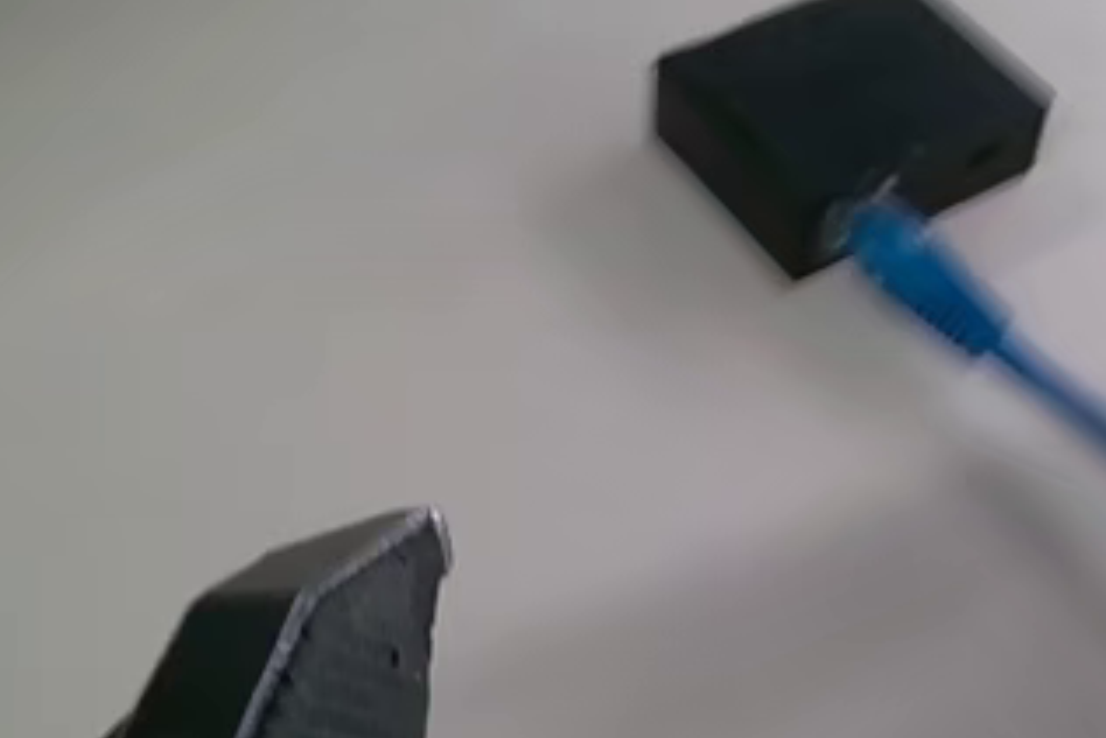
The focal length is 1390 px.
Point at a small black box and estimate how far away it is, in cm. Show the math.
Location: (855, 89)
Endpoints: (702, 181), (991, 46)
Apparent size = √((991 − 702)² + (181 − 46)²) = 319 px
Real size ≈ 5.7 cm
Distance from the camera = focal length × real size / apparent size = 1390 × 5.7 / 319 = 24.8 cm
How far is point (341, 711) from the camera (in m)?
0.08
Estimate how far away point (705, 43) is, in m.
0.23
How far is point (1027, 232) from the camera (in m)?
0.24
